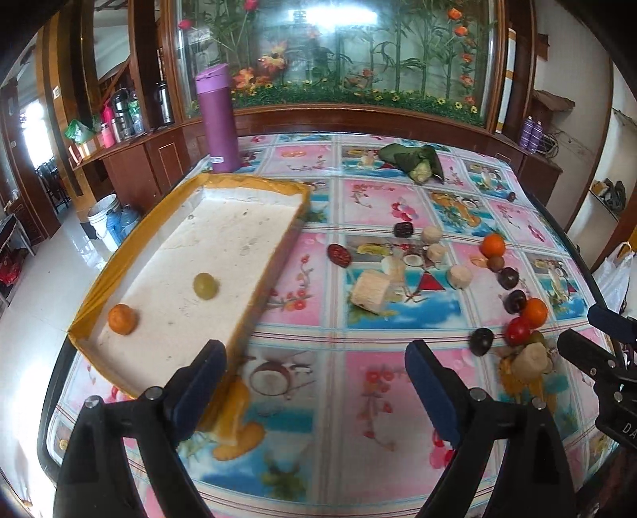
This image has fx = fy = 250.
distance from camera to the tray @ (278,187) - 31.0 centimeters
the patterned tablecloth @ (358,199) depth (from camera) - 35.0 centimeters
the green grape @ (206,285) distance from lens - 22.1 centimeters
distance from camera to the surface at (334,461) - 13.5 centimeters
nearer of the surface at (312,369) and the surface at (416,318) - The surface at (312,369)
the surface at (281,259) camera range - 24.1 centimeters
